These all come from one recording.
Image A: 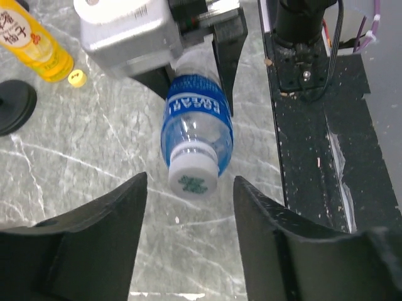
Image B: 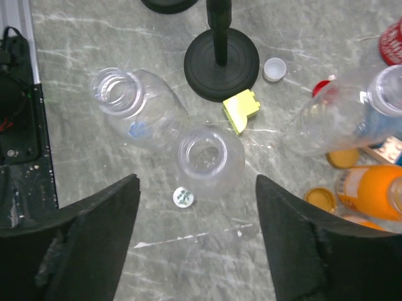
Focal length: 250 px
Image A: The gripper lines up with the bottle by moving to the left.
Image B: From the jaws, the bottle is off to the right as seen in the photo.
